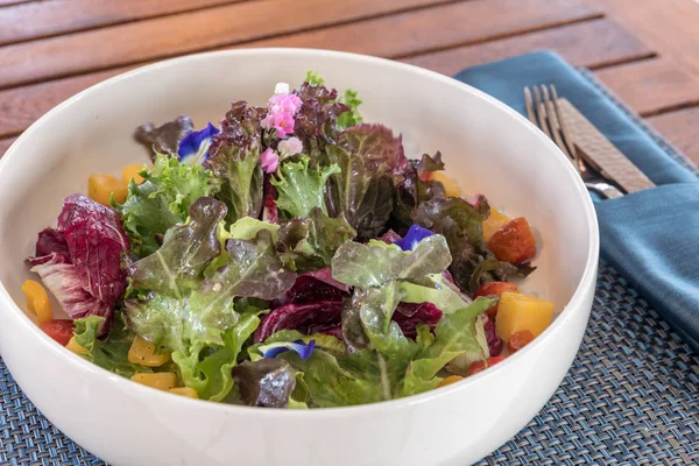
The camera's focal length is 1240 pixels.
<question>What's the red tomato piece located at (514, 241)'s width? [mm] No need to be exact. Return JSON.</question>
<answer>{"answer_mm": 21}</answer>
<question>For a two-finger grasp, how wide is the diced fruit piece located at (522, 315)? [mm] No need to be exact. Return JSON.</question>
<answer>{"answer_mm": 25}</answer>
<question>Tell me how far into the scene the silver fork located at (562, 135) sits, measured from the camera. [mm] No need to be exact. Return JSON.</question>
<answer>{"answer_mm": 685}</answer>
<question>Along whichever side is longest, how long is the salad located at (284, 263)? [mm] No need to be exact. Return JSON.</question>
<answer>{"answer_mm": 218}</answer>
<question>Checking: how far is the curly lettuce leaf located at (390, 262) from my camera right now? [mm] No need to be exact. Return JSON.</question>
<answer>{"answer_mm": 514}</answer>
